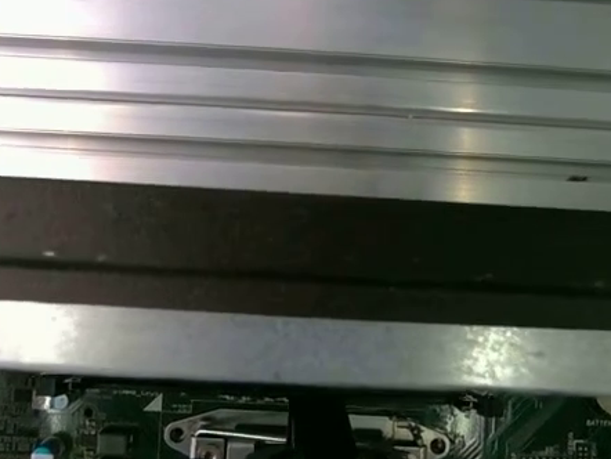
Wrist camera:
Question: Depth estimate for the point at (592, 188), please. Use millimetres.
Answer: 243 mm.

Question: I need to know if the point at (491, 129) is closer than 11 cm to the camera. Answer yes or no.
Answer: No.

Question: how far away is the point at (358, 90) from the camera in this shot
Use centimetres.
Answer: 23.5 cm.

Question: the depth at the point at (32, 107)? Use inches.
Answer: 8.9 in.

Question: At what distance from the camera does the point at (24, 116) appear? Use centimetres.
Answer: 22.6 cm.

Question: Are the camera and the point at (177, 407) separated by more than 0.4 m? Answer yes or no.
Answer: No.

